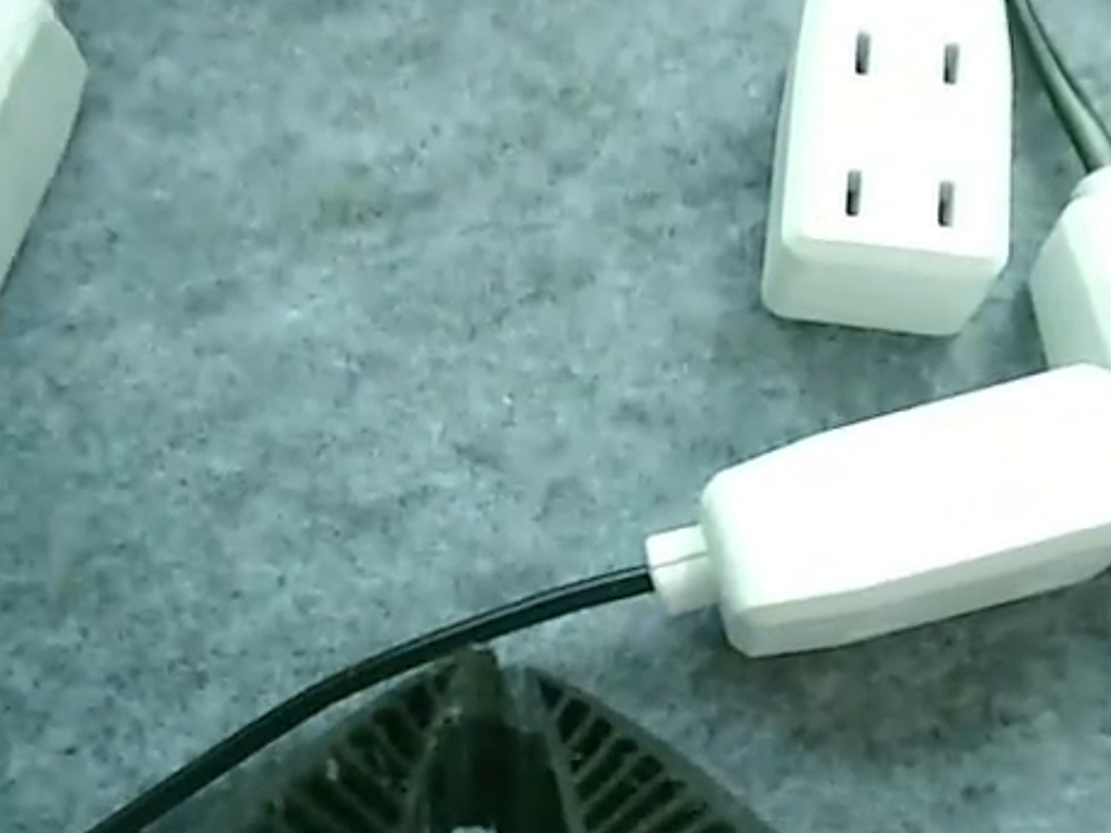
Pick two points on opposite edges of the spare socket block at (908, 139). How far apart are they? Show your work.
True span ≈ 3.1 cm
Opposite edges: (778, 127), (1011, 149)
Span in the image = √((1011 − 778)² + (149 − 127)²) = 234 px
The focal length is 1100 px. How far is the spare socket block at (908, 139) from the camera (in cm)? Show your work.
Depth = focal length × true span ÷ span in the image = 1100 × 3.1 ÷ 234 = 14.6 cm
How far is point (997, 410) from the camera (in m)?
0.126
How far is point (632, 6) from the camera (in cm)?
17.8
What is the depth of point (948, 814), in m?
0.138
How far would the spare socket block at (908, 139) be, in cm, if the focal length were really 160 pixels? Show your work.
Depth = focal length × true span ÷ span in the image = 160 × 3.1 ÷ 234 = 2.1 cm
